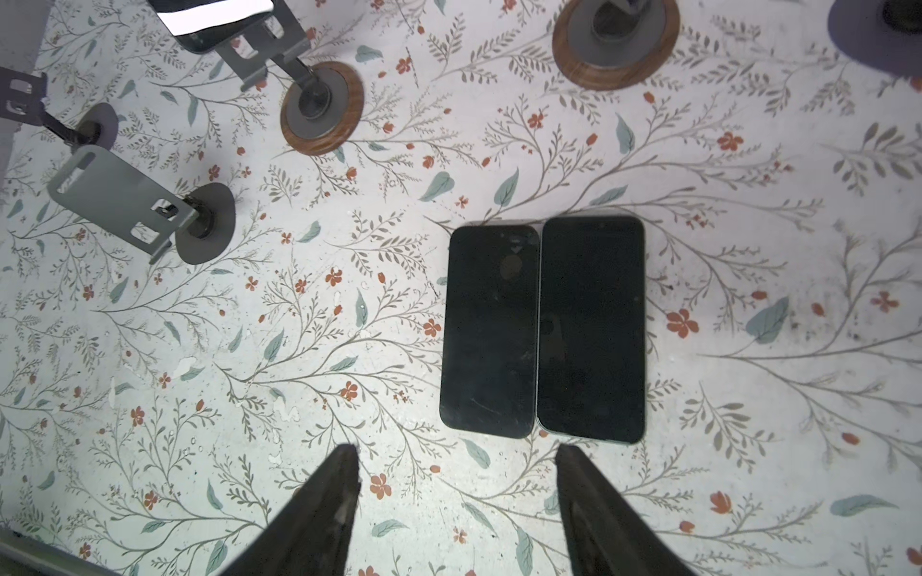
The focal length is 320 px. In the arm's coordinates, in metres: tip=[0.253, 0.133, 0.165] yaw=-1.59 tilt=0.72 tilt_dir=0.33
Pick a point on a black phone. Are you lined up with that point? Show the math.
Black phone: at (203, 25)
Where the gripper would land if lowered vertically: (512, 394)
Gap right in the image ≈ -0.202 m
Gap up in the image ≈ 0.248 m
Image right, in the arm's axes = (cos(yaw), sin(yaw)) = (cos(-1.59), sin(-1.59)) = (-0.019, -1.000)
Image up, in the arm's axes = (-sin(yaw), cos(yaw)) = (1.000, -0.019)
Move = gap right * image right + gap up * image up = -0.202 * (-0.019, -1.000) + 0.248 * (1.000, -0.019) = (0.252, 0.197) m
Goal = tip + move = (0.253, 0.133) + (0.252, 0.197) = (0.505, 0.330) m
Length of the move = sqrt(0.252^2 + 0.197^2) = 0.320 m
Lined up (within 0.02 m)? 0.320 >= 0.02, so no
